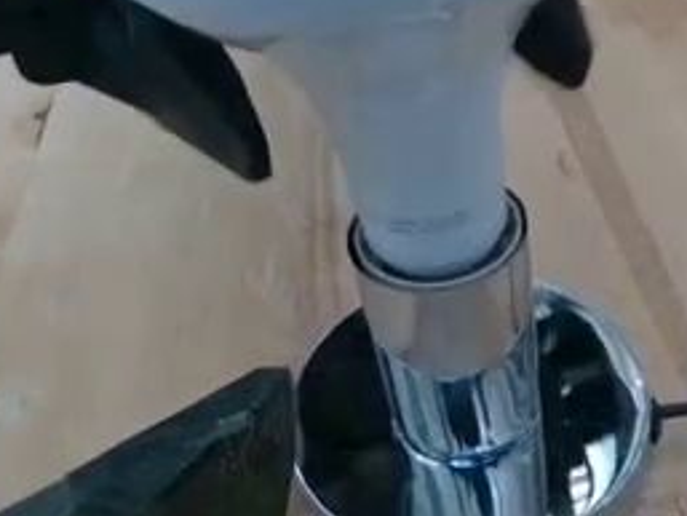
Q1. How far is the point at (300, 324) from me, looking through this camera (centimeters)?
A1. 28.7 cm

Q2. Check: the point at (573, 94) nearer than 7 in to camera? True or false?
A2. False

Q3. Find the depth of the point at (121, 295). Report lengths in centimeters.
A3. 31.4 cm

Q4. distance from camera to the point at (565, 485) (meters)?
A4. 0.212 m

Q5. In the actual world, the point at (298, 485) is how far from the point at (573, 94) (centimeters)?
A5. 20.8 cm

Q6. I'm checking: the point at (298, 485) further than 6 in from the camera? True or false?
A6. True

